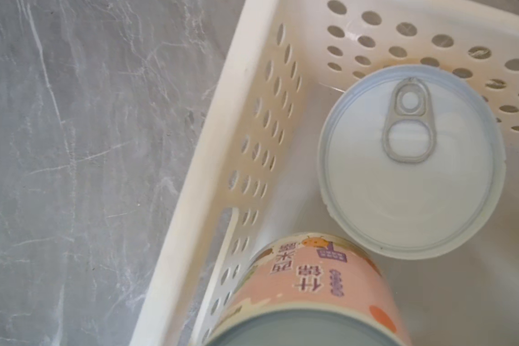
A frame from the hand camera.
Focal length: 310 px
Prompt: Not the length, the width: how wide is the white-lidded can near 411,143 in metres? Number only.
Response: 0.078

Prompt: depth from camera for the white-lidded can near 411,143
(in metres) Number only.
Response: 0.132

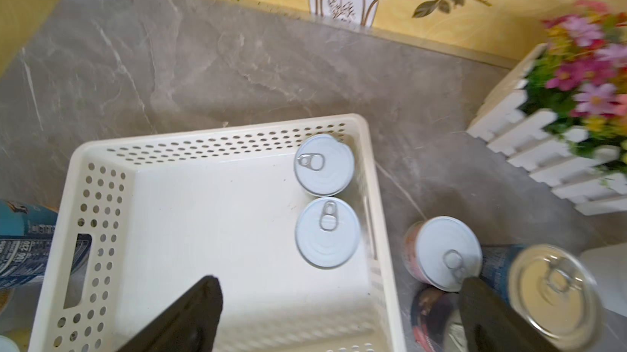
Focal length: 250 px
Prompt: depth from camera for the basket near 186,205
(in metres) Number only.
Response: 0.344

